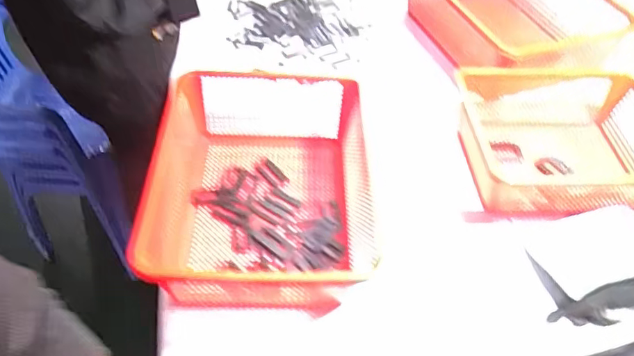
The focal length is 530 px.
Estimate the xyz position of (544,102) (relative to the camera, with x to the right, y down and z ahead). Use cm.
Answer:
(45.4, -15.0, 104.8)

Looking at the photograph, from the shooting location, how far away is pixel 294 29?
1006mm

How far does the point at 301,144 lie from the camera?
32.51 inches

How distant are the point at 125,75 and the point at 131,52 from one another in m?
0.048

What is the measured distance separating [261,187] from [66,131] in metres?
0.556

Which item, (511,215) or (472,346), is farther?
(511,215)

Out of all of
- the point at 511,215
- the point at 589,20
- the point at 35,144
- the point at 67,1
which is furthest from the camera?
the point at 589,20

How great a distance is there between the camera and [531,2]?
1.245m

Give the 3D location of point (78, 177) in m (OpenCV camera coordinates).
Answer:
(-0.551, -0.001, 1.212)

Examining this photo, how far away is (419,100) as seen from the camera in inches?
34.27

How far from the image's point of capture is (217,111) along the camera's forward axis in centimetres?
80.2

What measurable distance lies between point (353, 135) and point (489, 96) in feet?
1.065

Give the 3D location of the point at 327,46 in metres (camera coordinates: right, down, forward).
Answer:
(0.020, -0.257, 1.025)

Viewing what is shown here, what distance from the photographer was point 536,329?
65.0 centimetres

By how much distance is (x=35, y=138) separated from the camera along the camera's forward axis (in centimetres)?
107.4

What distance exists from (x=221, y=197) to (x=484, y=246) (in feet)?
1.219

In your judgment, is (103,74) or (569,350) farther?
(103,74)

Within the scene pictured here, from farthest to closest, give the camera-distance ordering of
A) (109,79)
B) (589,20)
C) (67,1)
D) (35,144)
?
(589,20), (35,144), (109,79), (67,1)

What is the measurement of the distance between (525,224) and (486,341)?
0.662 ft

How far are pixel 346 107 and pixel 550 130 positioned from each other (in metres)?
0.376

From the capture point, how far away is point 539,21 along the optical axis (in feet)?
4.189

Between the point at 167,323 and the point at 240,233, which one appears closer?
the point at 167,323

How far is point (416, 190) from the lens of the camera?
0.745 meters
